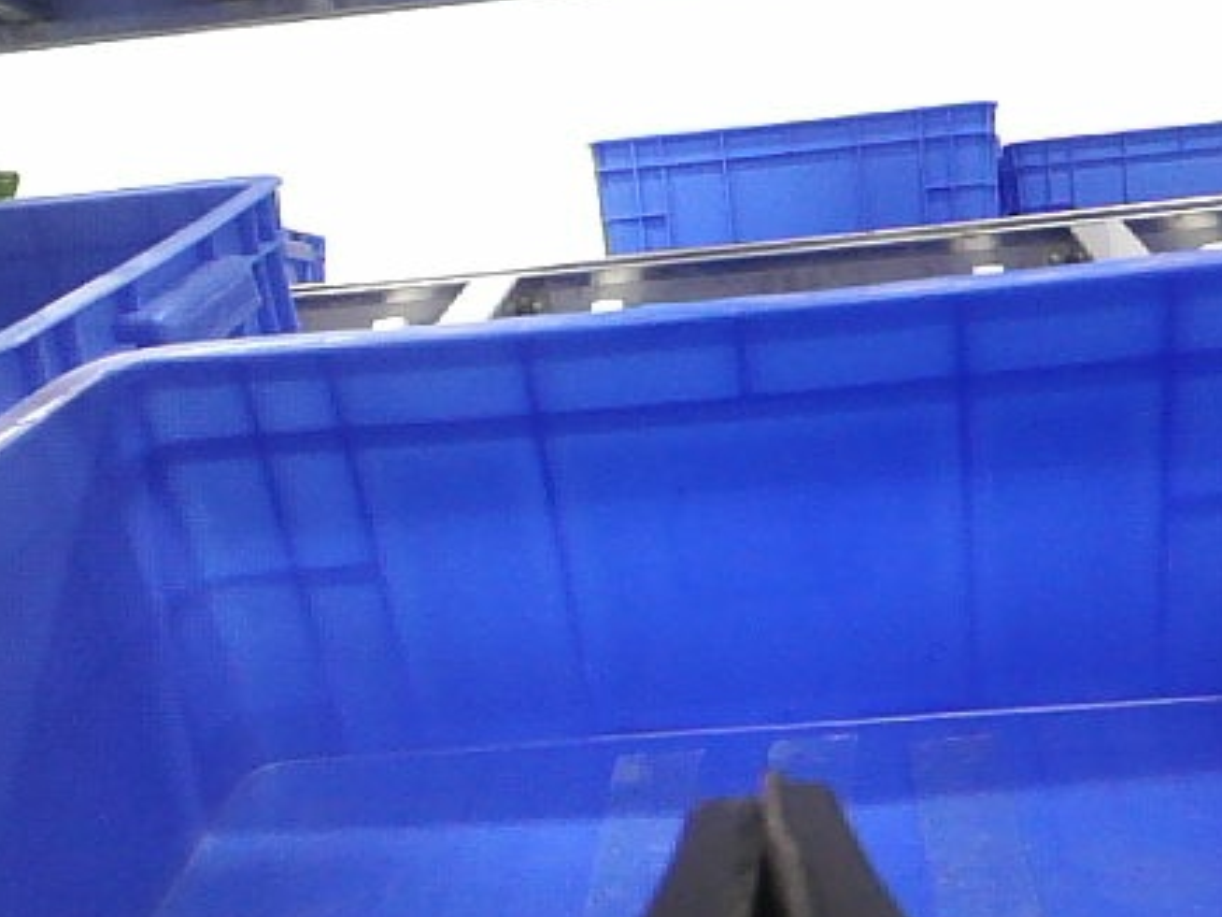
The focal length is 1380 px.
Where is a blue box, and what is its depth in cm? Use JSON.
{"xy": [1184, 598], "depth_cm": 47.0}
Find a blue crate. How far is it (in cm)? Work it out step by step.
Position in the image: (903, 169)
Endpoints: (600, 199), (996, 158)
Size in the image = √((996 - 600)² + (199 - 158)²) = 398 px
True size ≈ 42.8 cm
Distance from the camera = focal length × true size / size in the image = 1380 × 42.8 / 398 = 148.4 cm
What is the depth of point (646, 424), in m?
0.450
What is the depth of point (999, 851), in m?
0.429
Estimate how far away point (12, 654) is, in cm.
38.0
